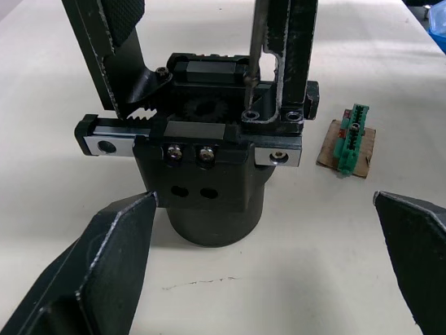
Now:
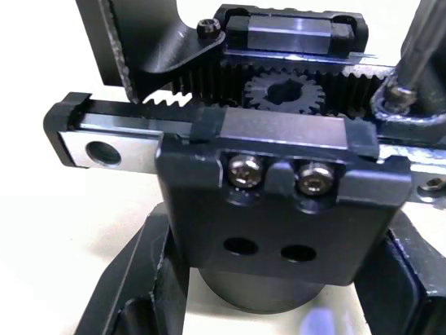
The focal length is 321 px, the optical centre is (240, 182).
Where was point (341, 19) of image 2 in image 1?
[243, 61]
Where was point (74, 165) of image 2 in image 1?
[91, 154]
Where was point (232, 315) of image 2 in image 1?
[191, 248]
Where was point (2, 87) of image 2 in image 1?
[18, 101]
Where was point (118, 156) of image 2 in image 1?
[114, 148]
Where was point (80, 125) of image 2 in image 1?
[94, 132]
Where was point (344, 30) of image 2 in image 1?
[243, 69]
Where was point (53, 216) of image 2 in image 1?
[69, 193]
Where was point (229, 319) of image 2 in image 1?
[190, 250]
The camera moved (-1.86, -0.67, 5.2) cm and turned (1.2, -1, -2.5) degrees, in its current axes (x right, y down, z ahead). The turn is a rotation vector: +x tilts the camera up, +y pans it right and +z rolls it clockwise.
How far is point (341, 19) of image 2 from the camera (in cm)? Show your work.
Same point in image 1: (243, 61)
Lens distortion: small
With the camera's turn undone = (243, 61) rotated by (-1.2, 1, 2.5) degrees = (254, 69)
Shift in x = 254 - 341 = -87 px
Pixels from centre = 254 - 240 = 14 px
Depth = (focal length * move right - pixels from centre * move ahead) / shift = (321 * (-1.86) - 14 * 5.2) / (-87) = (-597.06 - 72.8) / (-87) = -669.86 / (-87) = 7.7 cm
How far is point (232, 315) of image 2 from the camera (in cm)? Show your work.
Same point in image 1: (191, 248)
Lens distortion: small
With the camera's turn undone = (191, 248) rotated by (-1.2, 1, 2.5) degrees = (194, 253)
Shift in y = 253 - 315 = -62 px
Pixels from centre = 253 - 182 = 71 px
Depth = (focal length * move down - pixels from centre * move ahead) / shift = (321 * (-0.67) - 71 * 5.2) / (-62) = (-215.07 - 369.2) / (-62) = -584.27 / (-62) = 9.4 cm
